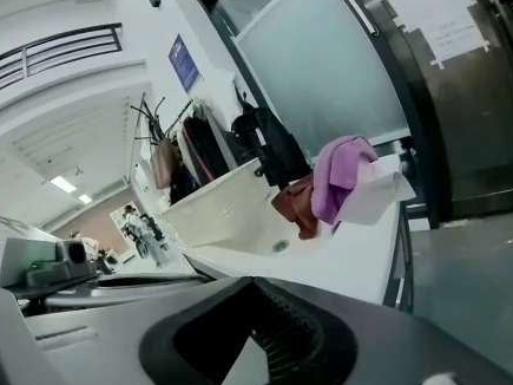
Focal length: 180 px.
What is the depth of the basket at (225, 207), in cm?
46.4
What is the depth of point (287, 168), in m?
0.83
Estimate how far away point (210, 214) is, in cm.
44.0
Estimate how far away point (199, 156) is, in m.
1.15
